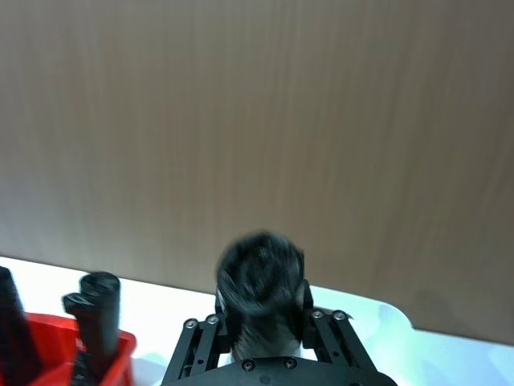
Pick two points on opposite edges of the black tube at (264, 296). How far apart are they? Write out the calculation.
Real size ≈ 3.2 cm
Edges: (219, 296), (301, 296)
Apparent size = 301 − 219 = 82 px
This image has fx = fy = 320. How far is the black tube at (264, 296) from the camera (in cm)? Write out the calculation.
Depth = focal length × real size ÷ apparent size = 320 × 3.2 ÷ 82 = 12.5 cm
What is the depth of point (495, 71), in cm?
34.7
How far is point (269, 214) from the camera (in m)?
0.47
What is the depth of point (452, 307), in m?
0.49
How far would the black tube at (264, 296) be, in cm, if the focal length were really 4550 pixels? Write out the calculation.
Depth = focal length × real size ÷ apparent size = 4550 × 3.2 ÷ 82 = 177.6 cm
